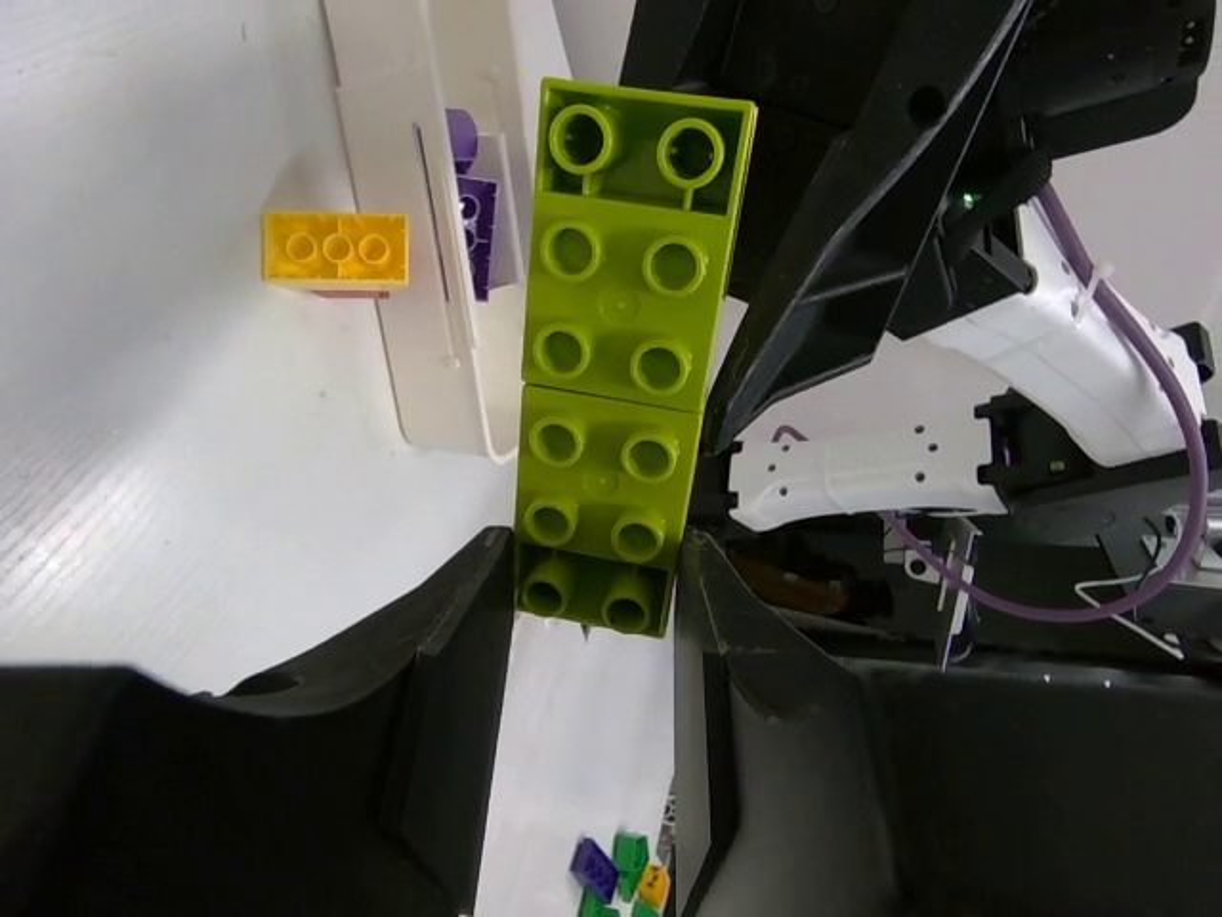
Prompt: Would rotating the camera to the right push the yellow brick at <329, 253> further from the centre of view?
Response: yes

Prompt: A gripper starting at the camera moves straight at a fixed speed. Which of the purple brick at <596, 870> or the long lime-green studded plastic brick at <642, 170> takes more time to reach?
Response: the purple brick

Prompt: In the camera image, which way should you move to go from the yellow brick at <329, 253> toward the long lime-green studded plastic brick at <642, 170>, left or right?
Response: right

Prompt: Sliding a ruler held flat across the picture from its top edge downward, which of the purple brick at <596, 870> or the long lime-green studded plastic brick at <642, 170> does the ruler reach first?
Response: the long lime-green studded plastic brick

